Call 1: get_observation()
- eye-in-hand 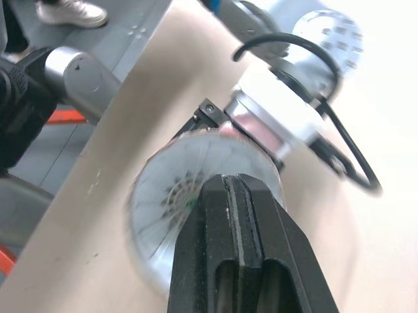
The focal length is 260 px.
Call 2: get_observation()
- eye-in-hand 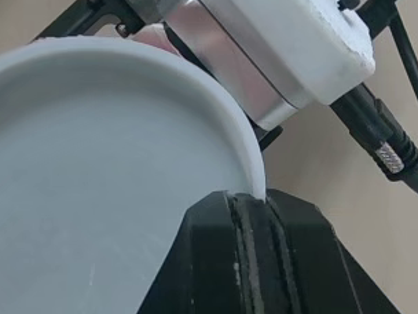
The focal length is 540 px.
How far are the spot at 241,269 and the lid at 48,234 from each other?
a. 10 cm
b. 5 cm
b
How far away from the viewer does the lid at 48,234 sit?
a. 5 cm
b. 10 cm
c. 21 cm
b
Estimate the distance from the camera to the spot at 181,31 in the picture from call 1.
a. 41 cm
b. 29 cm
b
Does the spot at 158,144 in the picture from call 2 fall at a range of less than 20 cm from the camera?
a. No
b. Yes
b
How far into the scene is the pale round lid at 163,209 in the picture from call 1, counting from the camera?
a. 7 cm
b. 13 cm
b
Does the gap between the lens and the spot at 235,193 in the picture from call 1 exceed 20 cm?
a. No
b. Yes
a
